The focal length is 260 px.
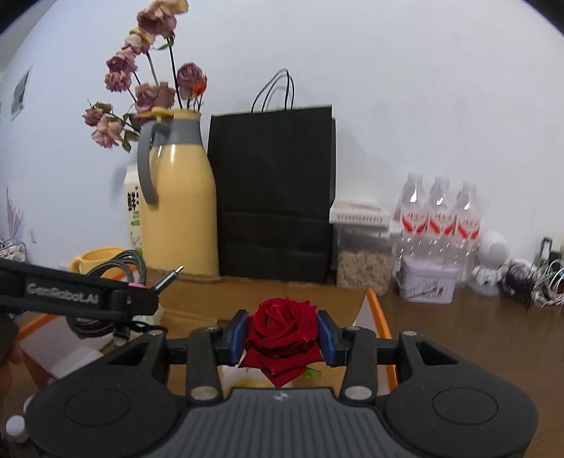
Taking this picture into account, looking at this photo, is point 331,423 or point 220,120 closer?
point 331,423

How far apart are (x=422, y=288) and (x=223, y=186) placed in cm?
41.8

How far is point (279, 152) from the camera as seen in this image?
44.5 cm

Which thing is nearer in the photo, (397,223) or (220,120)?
(397,223)

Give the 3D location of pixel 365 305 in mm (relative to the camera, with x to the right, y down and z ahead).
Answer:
(95, 59, 286)

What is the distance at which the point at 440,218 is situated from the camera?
445 mm

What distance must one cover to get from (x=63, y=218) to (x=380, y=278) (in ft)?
3.987

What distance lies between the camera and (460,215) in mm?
437

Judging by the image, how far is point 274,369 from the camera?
0.115m

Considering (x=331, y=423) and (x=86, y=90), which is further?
(x=86, y=90)

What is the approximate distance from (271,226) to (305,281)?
0.118 m

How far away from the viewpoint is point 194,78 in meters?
0.370

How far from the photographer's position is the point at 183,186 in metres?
0.369

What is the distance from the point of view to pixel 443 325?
33.5 cm

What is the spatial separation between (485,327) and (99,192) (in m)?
1.103

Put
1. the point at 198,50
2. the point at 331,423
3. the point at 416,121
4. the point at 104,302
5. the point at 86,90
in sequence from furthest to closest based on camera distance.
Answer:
the point at 86,90 → the point at 198,50 → the point at 416,121 → the point at 104,302 → the point at 331,423

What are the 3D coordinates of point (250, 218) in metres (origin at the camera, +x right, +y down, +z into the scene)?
(-0.059, -0.067, 0.488)

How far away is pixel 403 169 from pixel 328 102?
0.703ft

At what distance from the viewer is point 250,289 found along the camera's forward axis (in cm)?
31.9

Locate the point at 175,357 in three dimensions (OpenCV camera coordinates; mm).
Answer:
(-41, 39, 89)

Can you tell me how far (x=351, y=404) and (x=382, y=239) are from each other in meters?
0.385

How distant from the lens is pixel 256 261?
50.2cm

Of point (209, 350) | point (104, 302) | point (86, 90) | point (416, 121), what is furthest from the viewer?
point (86, 90)
